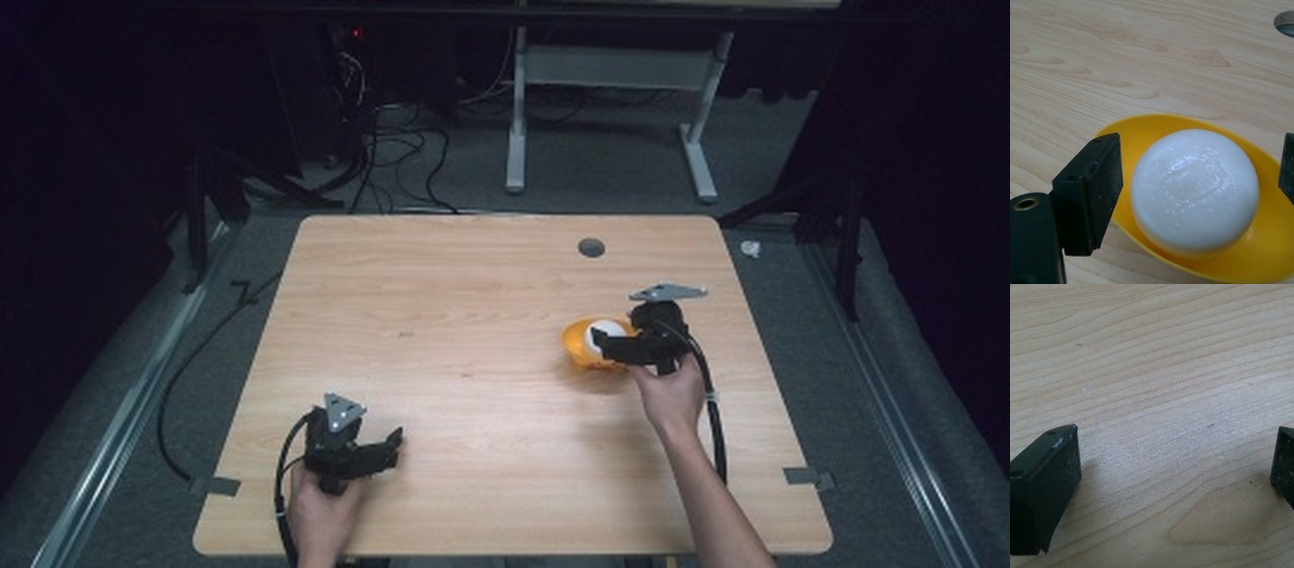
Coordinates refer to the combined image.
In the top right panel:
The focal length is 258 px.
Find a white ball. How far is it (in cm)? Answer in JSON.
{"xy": [1196, 188], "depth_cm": 12.4}
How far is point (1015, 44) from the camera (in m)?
0.293
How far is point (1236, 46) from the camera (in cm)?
26.6
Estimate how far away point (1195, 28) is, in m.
0.286
